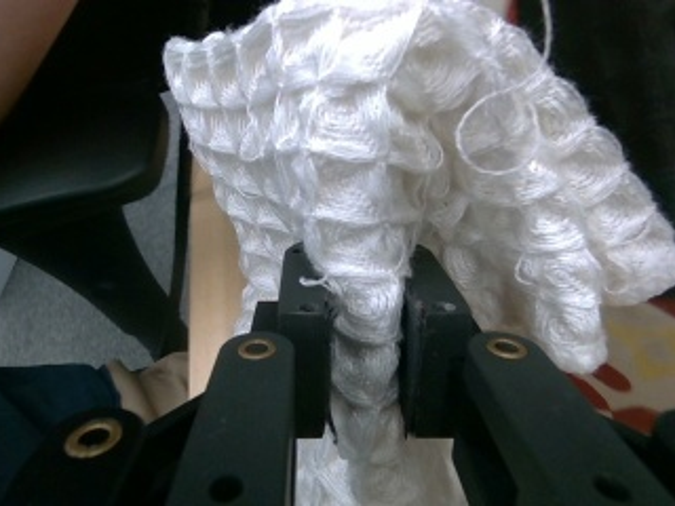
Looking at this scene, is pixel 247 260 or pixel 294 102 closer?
pixel 294 102

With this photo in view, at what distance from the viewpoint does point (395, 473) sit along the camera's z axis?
9.5 centimetres

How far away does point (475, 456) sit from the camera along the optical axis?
0.240ft

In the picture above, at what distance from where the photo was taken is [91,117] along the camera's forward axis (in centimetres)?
26.8

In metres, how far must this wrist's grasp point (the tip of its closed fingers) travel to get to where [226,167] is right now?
0.045

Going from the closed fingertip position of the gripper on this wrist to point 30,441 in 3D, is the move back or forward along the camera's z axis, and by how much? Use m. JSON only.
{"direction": "forward", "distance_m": 0.159}

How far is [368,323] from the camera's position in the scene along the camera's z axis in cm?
8.6

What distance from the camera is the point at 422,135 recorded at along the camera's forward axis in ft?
0.276

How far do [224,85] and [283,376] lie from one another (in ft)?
0.207

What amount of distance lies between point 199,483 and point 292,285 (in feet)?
0.145

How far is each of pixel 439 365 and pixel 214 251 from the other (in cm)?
27.2

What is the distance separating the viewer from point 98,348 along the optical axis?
1.104 meters

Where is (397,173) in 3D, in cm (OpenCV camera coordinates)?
(1.1, -1.5, 8.5)

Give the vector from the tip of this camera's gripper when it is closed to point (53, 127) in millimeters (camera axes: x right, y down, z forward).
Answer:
(-175, -84, 154)

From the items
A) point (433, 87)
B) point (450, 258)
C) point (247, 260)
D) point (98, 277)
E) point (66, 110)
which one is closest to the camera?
point (433, 87)

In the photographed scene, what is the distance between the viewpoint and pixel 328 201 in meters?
0.084

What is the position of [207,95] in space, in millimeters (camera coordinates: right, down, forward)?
(-29, -35, 101)

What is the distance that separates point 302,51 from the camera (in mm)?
80

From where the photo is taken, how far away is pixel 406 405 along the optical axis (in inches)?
3.46

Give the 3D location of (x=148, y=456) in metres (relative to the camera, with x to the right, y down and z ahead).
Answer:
(-0.025, 0.027, 0.060)

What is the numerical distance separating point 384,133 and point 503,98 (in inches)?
0.96

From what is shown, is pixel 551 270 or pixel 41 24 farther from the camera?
pixel 41 24

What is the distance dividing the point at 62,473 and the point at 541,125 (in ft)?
0.316

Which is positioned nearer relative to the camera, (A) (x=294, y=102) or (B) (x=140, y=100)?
(A) (x=294, y=102)

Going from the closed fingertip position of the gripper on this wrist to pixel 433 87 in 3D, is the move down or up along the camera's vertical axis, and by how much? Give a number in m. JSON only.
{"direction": "up", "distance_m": 0.037}

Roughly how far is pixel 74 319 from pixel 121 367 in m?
0.984

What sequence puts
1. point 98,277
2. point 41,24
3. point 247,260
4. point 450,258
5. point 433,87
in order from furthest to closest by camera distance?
point 98,277 > point 41,24 > point 247,260 > point 450,258 > point 433,87
